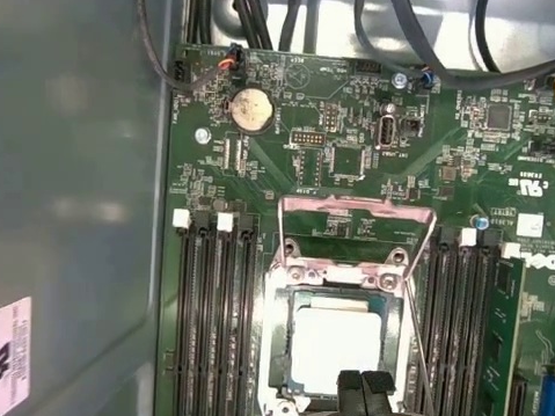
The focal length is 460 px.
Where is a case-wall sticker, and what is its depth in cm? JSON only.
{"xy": [7, 363], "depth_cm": 12.3}
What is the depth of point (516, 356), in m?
0.245
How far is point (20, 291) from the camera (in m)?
0.126
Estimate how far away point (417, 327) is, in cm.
23.7
